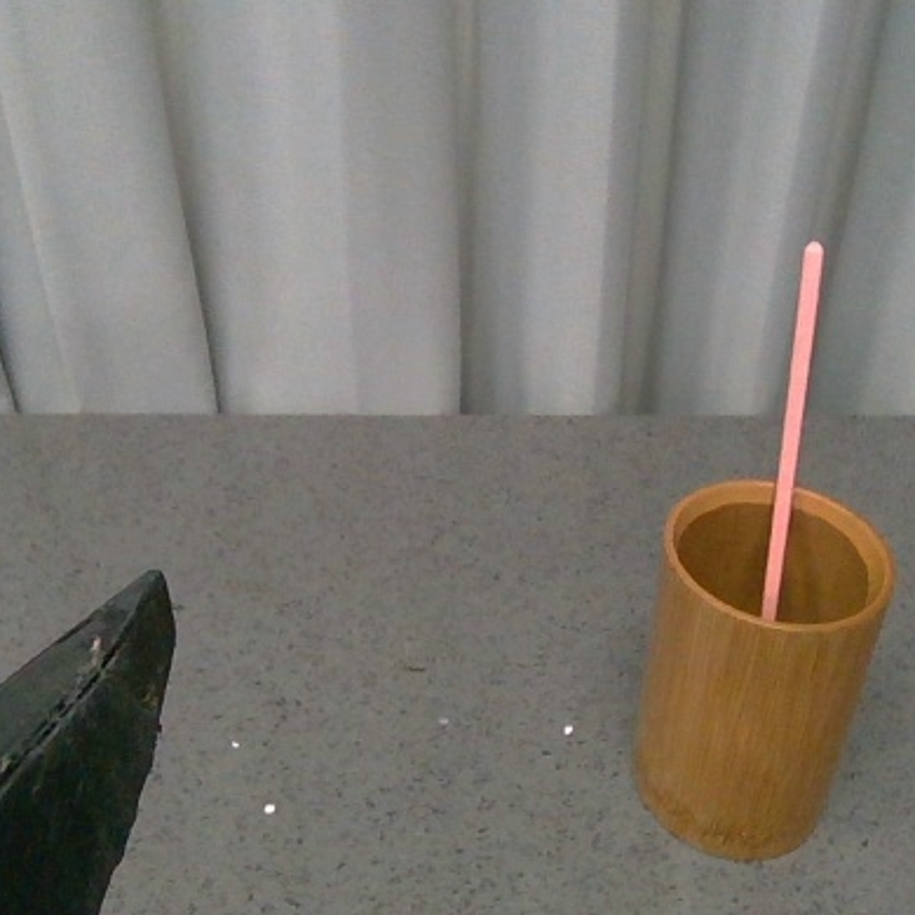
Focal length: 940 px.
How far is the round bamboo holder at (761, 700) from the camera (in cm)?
33.0
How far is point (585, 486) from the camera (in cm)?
58.2
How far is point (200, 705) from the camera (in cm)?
43.7
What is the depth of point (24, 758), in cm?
7.1
